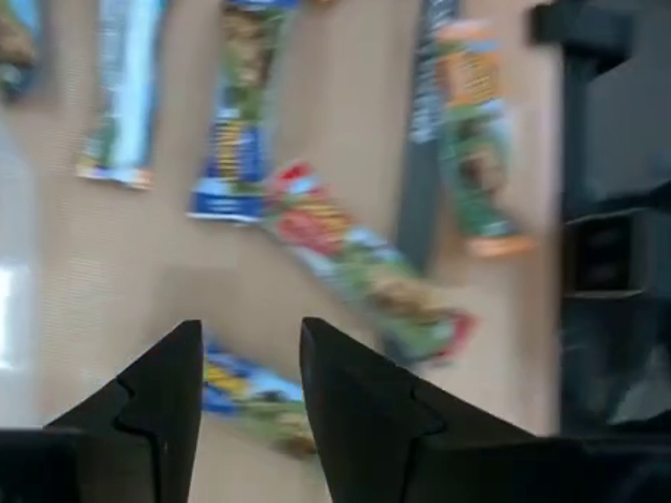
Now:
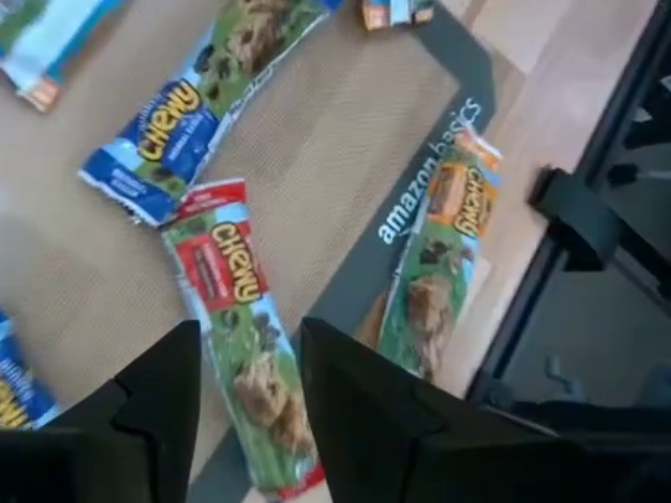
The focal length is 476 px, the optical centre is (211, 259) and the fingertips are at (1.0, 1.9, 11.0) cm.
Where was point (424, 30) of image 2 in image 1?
out of view
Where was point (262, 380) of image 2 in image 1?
[381, 286]
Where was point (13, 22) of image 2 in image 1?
[107, 147]
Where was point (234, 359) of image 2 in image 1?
[354, 281]
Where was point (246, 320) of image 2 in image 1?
[350, 251]
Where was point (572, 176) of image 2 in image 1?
[556, 3]
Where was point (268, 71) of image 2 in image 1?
[274, 73]
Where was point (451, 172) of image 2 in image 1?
[447, 63]
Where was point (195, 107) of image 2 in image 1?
[240, 131]
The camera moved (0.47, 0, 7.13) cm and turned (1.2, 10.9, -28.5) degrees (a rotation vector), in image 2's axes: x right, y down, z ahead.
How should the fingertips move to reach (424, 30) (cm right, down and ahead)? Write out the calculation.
Same point in image 1: out of view, so can't triangulate
Estimated depth ≈ 24.3 cm
Right of the camera ≈ 11.0 cm
Down from the camera ≈ -11.9 cm
Offset = (right, down, depth) - fingertips = (11.0, -11.9, 24.3) - (1.0, 1.9, 11.0) = (10.0, -13.8, 13.3) cm
Between the fingers? no
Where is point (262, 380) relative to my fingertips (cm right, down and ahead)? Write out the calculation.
Same point in image 1: (381, 286)
Lens distortion: small
Without the rotation = (381, 286) rotated by (-1.2, -10.9, 28.5) degrees = (254, 348)
Shift in y = 348 - 380 = -32 px
Pixels from centre = 348 - 259 = 89 px
Depth = (focal length × move down - pixels from centre × move ahead) / shift = (476 × 0 - 89 × 7.13) / (-32) = (0 - 634.57) / (-32) = -634.57 / (-32) = 19.8 cm
Right of the camera = (x - centre x) × depth / focal length = (262 - 211) × 19.8 / 476 = 2.1 cm
Down from the camera = (y - centre y) × depth / focal length = (380 - 259) × 19.8 / 476 = 5.0 cm
Offset = (right, down, depth) - fingertips = (2.1, 5.0, 19.8) - (1.0, 1.9, 11.0) = (1.1, 3.1, 8.8) cm
Between the fingers? no
